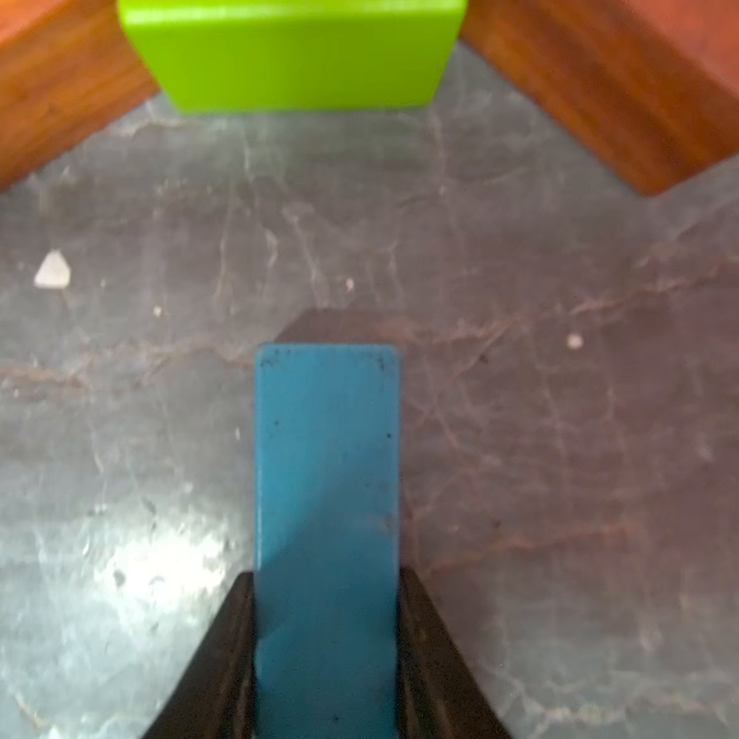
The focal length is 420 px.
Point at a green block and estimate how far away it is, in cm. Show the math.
Location: (233, 55)
Edges: (141, 56), (448, 56)
Apparent size = 448 - 141 = 307 px
True size ≈ 6.0 cm
Distance from the camera = focal length * true size / apparent size = 420 * 6.0 / 307 = 8.2 cm
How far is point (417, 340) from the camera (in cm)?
9.8
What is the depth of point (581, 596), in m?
0.096
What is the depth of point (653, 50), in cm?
7.4
